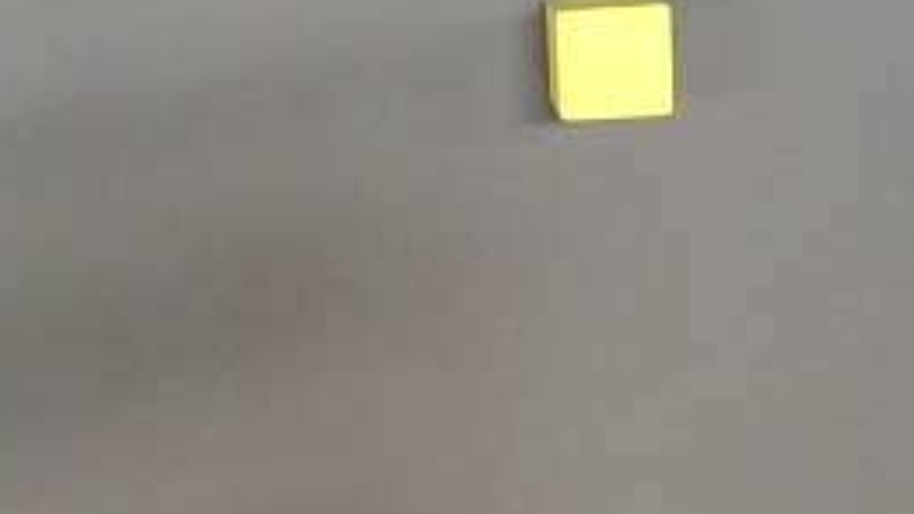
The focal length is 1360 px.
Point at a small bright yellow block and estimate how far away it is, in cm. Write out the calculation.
Location: (607, 47)
Opposite edges: (552, 60), (671, 54)
Apparent span = sqrt((671 - 552)^2 + (60 - 54)^2) = 119 px
Real span: about 5.1 cm
Depth = focal length * real span / apparent span = 1360 * 5.1 / 119 = 58.3 cm
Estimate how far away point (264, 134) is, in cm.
64.4
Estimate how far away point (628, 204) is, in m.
0.648
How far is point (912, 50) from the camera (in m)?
0.631
